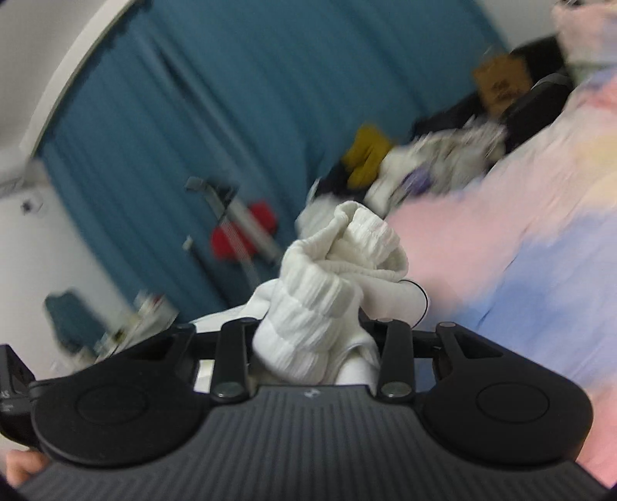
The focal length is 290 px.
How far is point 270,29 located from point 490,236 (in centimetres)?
158.9

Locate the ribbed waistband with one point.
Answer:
(320, 305)

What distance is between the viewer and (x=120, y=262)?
69.95 inches

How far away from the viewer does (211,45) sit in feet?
4.347

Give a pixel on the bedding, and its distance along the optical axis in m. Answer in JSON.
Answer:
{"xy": [501, 231], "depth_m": 0.389}

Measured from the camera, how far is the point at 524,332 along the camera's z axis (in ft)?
0.837

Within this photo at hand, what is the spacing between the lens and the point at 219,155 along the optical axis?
5.080 ft

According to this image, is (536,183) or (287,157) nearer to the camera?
(536,183)

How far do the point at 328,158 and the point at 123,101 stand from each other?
1.419m

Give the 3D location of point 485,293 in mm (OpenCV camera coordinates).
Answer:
(233, 72, 338)

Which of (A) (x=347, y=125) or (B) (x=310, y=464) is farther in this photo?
(A) (x=347, y=125)

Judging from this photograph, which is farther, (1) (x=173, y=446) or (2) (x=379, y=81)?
(2) (x=379, y=81)

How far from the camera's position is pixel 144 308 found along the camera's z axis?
1.692 meters

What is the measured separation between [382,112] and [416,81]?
0.289 m

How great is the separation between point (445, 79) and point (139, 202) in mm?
2058

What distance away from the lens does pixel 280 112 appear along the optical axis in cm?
146.7

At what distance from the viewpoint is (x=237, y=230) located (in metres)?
1.522

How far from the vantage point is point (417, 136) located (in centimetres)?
119.4

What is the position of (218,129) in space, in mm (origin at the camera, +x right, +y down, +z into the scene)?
(-555, -636, 1501)
